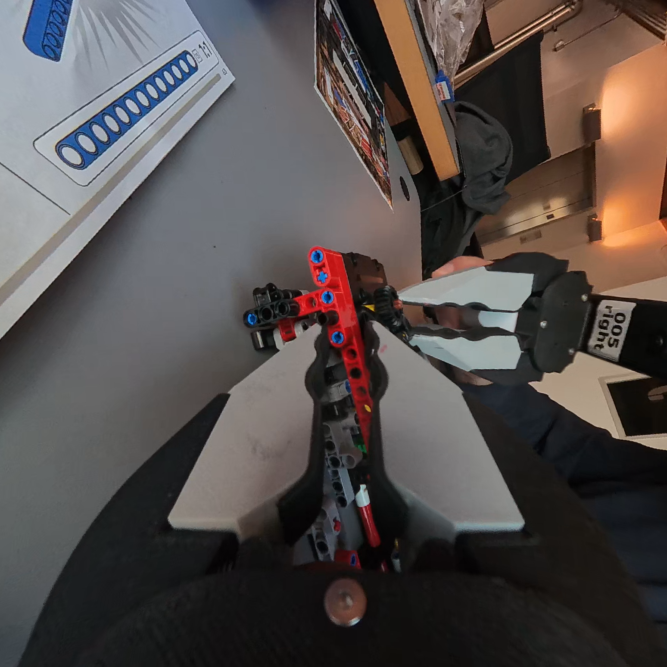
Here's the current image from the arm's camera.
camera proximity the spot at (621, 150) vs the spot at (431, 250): the spot at (431, 250)
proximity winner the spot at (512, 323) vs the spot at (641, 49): the spot at (512, 323)
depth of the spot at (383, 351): 4.4 in
